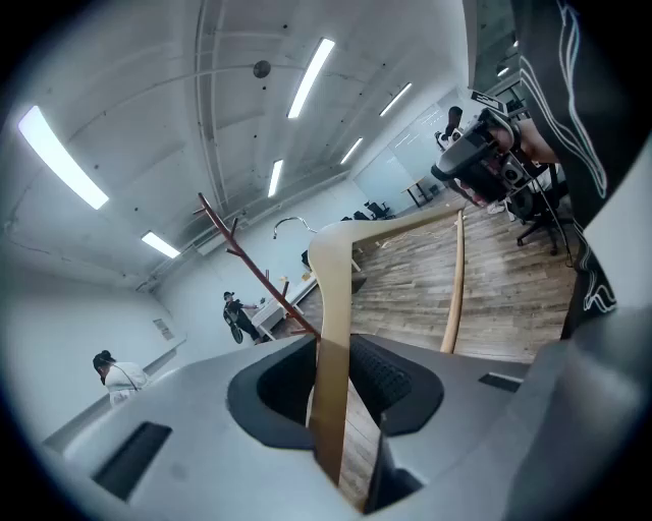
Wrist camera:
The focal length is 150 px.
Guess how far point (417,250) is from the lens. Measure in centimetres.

Approximately 238.6 centimetres.

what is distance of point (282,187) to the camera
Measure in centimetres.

Approximately 449.6 centimetres.

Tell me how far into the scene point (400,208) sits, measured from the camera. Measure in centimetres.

Approximately 558.3 centimetres.

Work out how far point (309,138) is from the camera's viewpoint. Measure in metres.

Approximately 3.758 metres.

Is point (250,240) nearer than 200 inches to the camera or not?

Yep.

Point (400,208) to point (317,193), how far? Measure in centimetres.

Approximately 330.5 centimetres.

